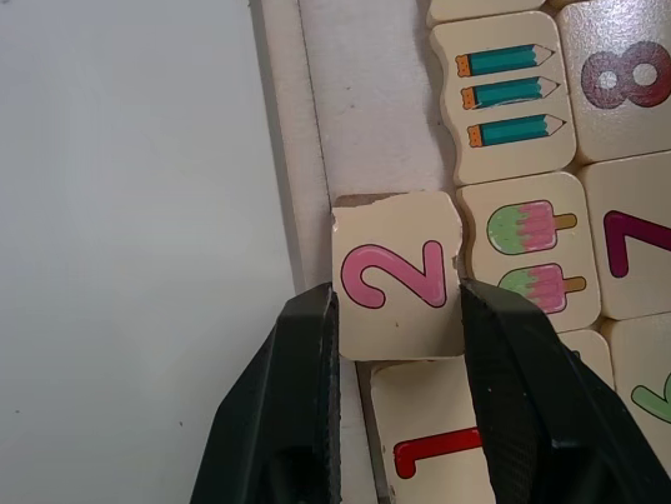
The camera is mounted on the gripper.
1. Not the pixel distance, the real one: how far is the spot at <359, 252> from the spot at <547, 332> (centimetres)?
4.0
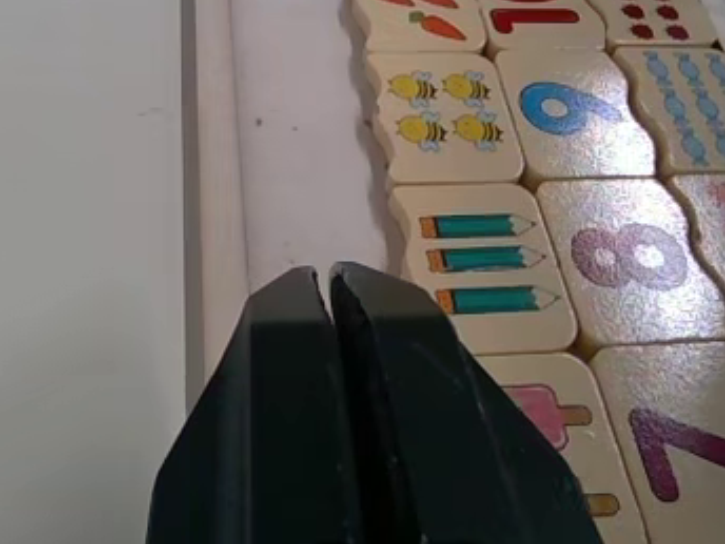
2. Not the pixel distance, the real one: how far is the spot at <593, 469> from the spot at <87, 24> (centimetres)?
13.9
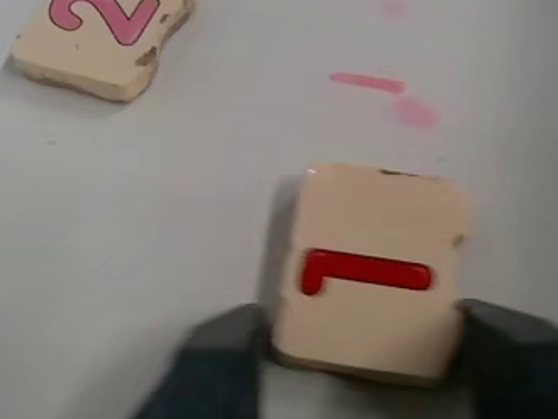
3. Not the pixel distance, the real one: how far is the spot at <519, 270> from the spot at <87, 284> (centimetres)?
7.1
